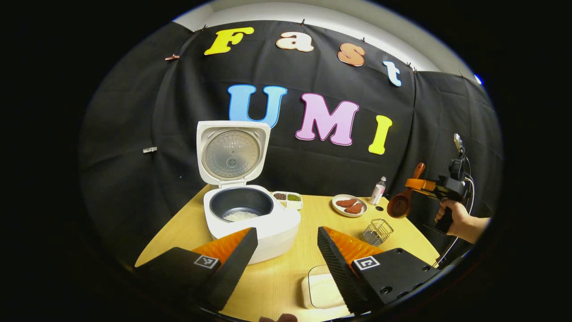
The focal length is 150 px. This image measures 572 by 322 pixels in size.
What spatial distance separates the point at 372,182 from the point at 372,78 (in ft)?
2.77

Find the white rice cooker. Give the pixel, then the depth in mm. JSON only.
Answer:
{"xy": [250, 219], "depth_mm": 301}

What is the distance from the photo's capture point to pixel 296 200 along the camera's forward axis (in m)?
0.71

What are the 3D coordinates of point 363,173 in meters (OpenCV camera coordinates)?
(0.522, 0.072, 0.866)

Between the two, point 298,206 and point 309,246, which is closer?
point 309,246

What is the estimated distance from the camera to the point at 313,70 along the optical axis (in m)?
0.64

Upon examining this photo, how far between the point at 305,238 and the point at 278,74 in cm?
89.4

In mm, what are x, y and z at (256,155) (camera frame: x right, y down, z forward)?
(-104, -34, 501)

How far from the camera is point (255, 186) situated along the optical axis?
531 millimetres

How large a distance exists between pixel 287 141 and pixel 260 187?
1.151 ft

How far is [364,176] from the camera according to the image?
0.88 meters

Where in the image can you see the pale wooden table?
(286, 277)

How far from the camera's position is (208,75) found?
595 millimetres

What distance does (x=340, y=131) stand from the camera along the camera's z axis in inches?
30.12

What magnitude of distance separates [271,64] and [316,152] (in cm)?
63.9

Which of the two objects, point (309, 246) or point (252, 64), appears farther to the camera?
point (252, 64)

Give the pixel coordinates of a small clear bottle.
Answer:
(377, 191)

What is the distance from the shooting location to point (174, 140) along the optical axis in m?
0.68

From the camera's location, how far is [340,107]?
71.7 centimetres

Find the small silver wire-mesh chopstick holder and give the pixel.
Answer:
(376,231)

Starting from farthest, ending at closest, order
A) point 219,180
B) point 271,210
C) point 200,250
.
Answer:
point 219,180
point 271,210
point 200,250
